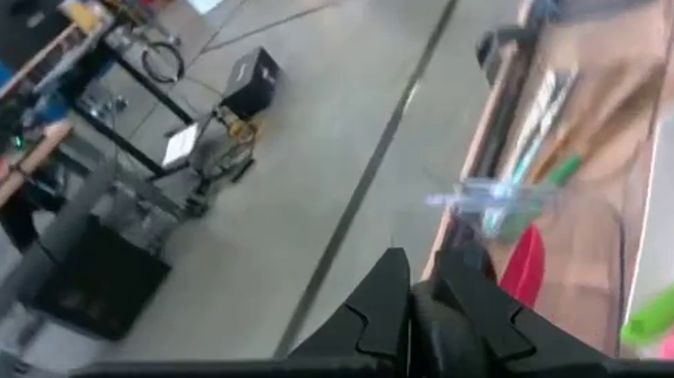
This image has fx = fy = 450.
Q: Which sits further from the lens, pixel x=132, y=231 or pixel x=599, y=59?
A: Pixel x=132, y=231
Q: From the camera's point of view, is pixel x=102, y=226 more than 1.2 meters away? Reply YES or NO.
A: YES
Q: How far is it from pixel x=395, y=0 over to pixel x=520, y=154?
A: 2.9 meters
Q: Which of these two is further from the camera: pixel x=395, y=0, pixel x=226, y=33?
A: Pixel x=226, y=33
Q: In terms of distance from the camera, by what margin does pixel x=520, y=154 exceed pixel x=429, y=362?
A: 0.4 meters
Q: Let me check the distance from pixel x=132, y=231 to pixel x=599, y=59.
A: 2.8 meters
